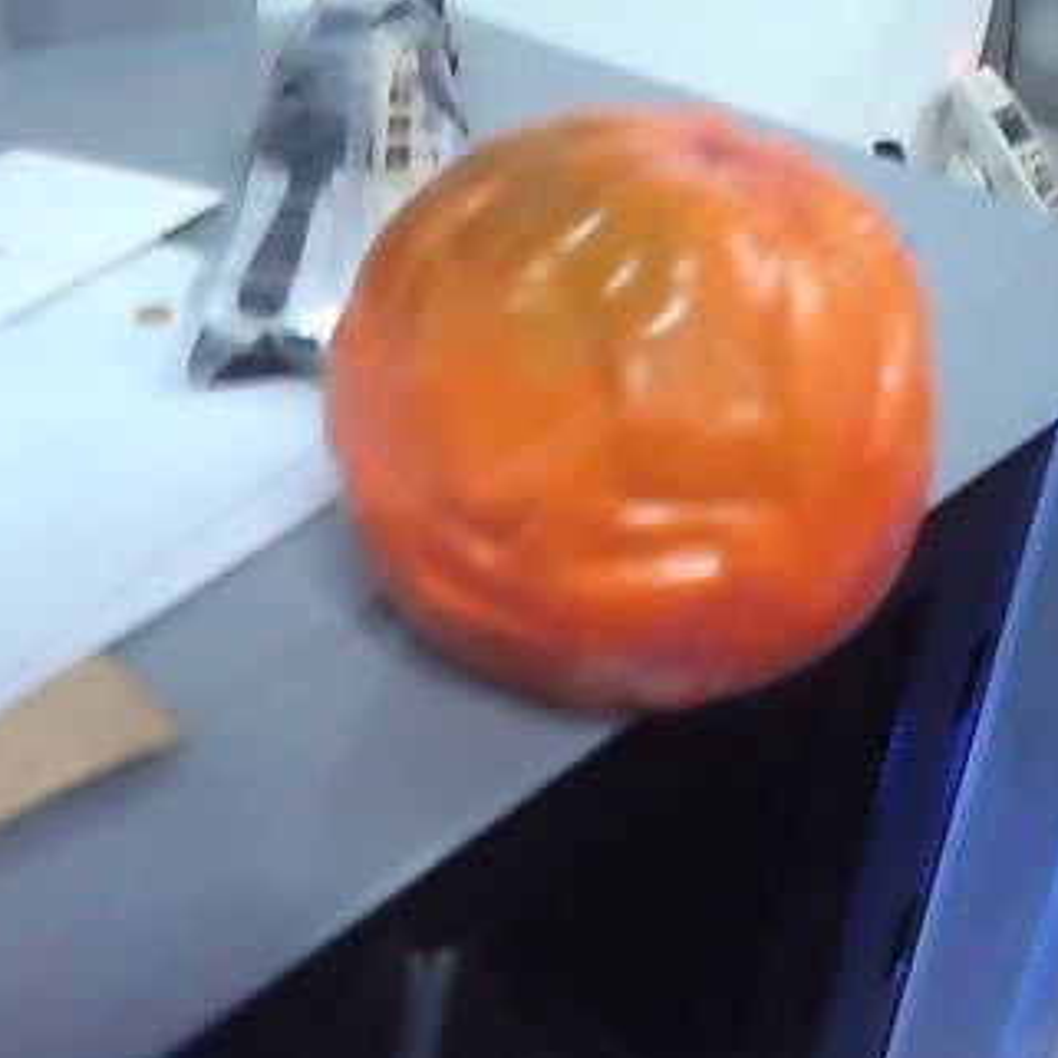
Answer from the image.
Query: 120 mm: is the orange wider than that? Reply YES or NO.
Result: NO
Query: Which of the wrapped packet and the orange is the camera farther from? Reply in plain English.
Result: Comparing the orange and the wrapped packet, the more distant object is the wrapped packet.
